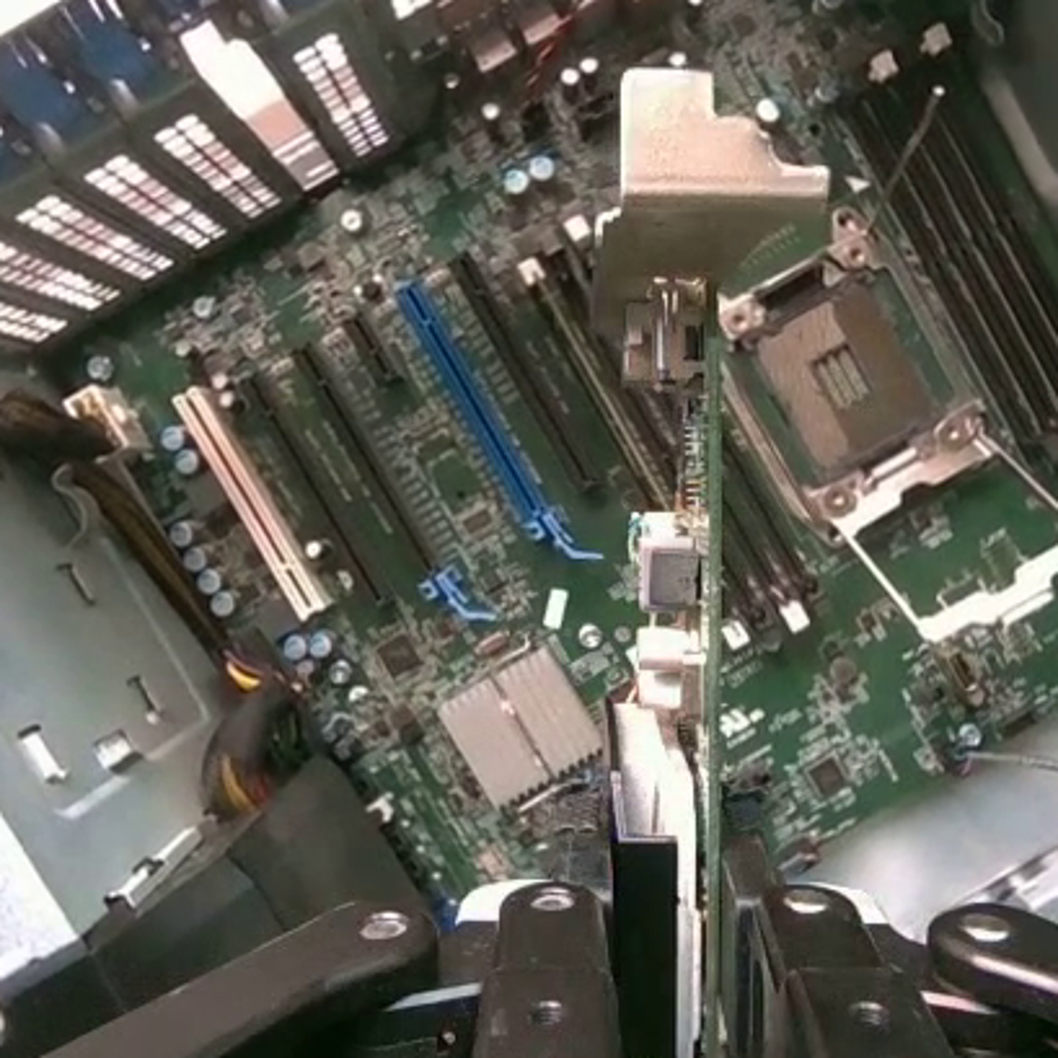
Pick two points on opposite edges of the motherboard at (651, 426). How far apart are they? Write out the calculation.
Real span ≈ 29.6 cm
Edges: (447, 87), (884, 814)
Span in the image = √((884 - 447)² + (814 - 87)²) = 848 px
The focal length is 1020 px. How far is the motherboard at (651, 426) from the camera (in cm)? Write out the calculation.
Distance = focal length × real span / span in the image = 1020 × 29.6 / 848 = 35.6 cm
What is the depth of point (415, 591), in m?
0.355
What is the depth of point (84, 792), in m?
0.243
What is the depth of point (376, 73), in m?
0.287
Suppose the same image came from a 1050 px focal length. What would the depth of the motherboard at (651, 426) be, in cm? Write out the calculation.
Distance = focal length × real span / span in the image = 1050 × 29.6 / 848 = 36.7 cm
